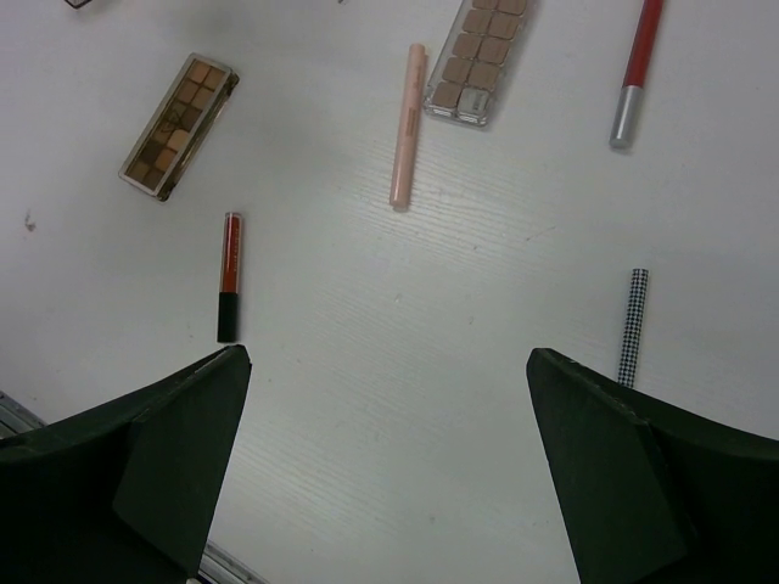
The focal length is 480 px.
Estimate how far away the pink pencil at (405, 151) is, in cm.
38.0
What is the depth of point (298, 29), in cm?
40.9
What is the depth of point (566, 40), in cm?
34.6
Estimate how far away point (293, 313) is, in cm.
35.8
